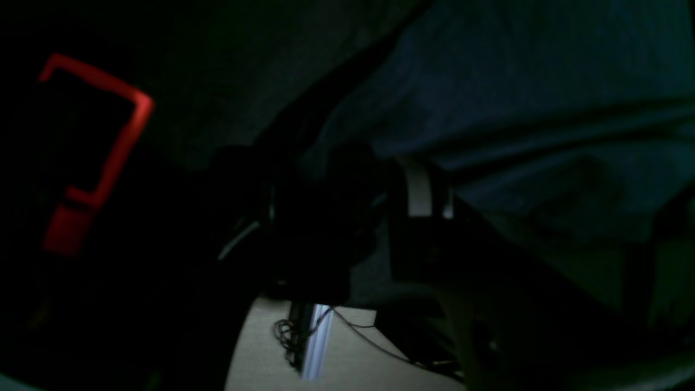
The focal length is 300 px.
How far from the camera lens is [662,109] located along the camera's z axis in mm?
208

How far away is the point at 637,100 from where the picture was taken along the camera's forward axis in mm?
204

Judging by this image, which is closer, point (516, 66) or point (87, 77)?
point (87, 77)

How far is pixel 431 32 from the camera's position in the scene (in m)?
0.14

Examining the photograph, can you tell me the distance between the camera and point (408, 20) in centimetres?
13.8

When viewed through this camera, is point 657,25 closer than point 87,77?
No

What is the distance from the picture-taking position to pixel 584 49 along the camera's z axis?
18.7 centimetres

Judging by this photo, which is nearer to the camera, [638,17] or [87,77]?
[87,77]

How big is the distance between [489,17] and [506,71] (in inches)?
1.22

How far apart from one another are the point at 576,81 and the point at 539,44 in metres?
0.04

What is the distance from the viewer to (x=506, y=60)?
16.8cm

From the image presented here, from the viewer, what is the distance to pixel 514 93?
0.18 m

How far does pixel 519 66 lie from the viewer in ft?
0.57

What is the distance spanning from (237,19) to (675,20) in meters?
0.29

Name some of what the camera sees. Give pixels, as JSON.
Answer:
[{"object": "red clamp", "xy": [114, 161]}]

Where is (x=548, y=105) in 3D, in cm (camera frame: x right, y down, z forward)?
(12.4, -5.9, 18.6)

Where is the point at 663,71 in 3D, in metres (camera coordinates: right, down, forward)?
(0.222, -0.091, 0.206)
